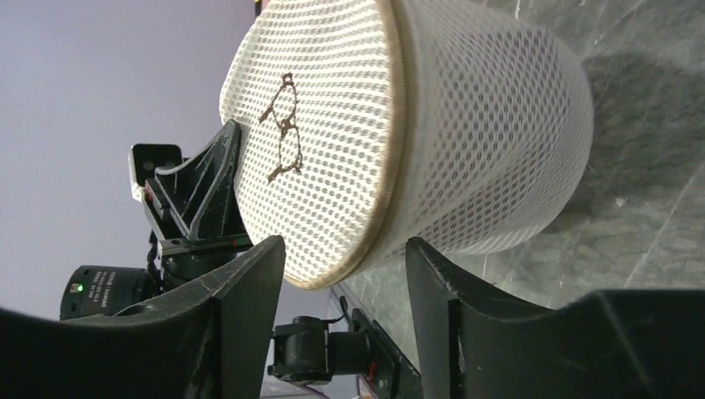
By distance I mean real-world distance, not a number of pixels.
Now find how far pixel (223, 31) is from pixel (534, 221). 726 millimeters
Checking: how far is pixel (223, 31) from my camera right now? 721 millimeters
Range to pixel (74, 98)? 661 millimeters
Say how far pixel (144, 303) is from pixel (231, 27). 772 millimeters
